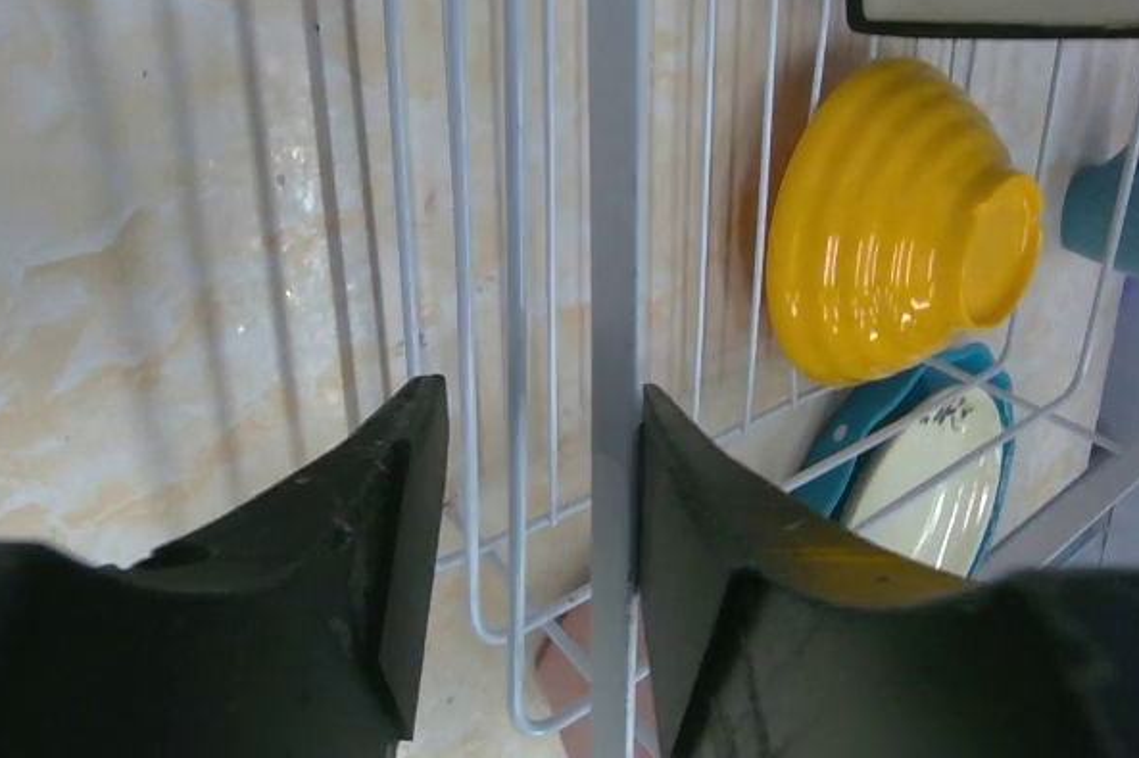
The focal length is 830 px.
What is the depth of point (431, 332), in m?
0.24
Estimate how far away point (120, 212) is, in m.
0.18
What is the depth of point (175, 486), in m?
0.20
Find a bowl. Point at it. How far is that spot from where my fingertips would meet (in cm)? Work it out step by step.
Where the fingertips would meet: at (530, 405), depth: about 14.9 cm
Bowl: at (903, 248), depth: about 26.4 cm
Ahead = object depth - fingertip depth = 26.4 - 14.9 = 11.5 cm
Right of the fingertips: about 11.9 cm
Down from the fingertips: about -3.5 cm
Distance = sqrt(ahead^2 + right^2 + down^2) = sqrt(11.5^2 + 11.9^2 + (-3.5)^2) = 16.9 cm
